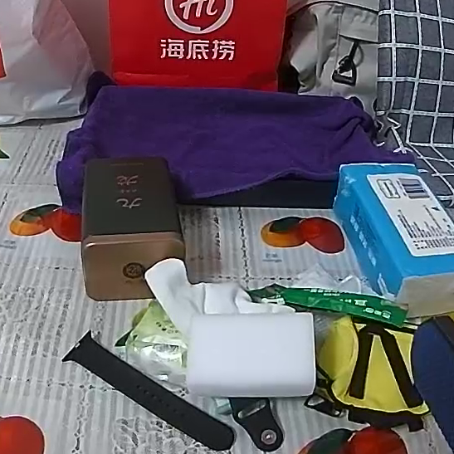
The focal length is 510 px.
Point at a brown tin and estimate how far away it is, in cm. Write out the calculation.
Pixel: (130, 224)
Edge pixels: (81, 231), (180, 227)
Size in the image = sqrt((180 - 81)^2 + (231 - 227)^2) = 99 px
Physical size: about 7.7 cm
Distance from the camera = focal length * physical size / size in the image = 510 * 7.7 / 99 = 39.7 cm
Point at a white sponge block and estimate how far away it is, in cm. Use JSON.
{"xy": [248, 354], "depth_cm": 30.2}
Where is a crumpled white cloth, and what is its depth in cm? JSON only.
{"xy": [189, 291], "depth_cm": 35.7}
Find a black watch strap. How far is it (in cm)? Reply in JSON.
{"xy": [147, 388], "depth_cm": 33.6}
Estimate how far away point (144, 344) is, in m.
0.34
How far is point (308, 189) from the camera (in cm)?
51.2
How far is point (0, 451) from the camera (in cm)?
28.2
